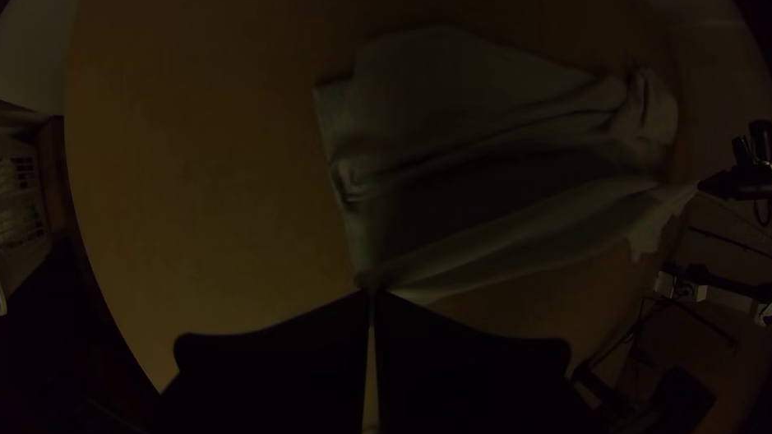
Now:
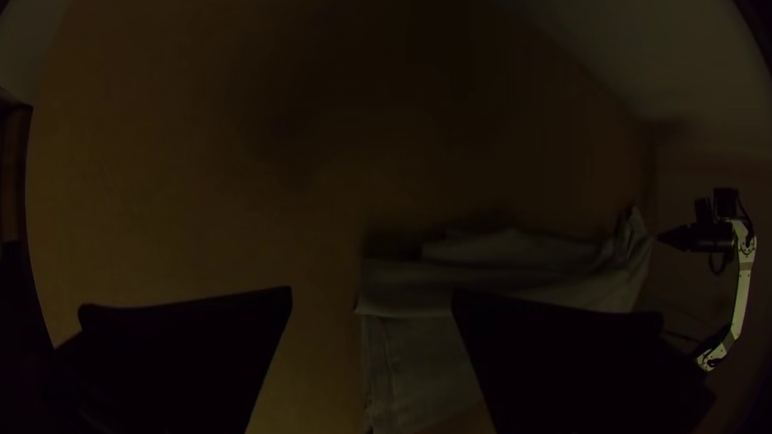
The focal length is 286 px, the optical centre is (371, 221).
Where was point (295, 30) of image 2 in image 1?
out of view
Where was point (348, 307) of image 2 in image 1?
[303, 109]
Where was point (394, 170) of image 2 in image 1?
[324, 5]
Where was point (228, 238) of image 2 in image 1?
[206, 77]
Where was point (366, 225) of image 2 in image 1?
[307, 44]
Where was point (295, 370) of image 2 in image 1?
[265, 178]
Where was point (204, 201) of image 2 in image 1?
[189, 60]
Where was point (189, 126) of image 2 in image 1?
[177, 24]
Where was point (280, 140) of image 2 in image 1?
[236, 10]
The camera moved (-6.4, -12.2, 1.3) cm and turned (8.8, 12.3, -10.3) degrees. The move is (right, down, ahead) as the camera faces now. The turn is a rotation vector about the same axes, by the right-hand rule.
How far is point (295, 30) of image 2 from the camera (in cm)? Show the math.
In image 1: out of view, so can't triangulate
Estimated depth ≈ 14.8 cm
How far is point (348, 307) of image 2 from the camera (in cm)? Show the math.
In image 1: (303, 109)
Lens distortion: too large to triangulate
Estimated depth ≈ 18.0 cm
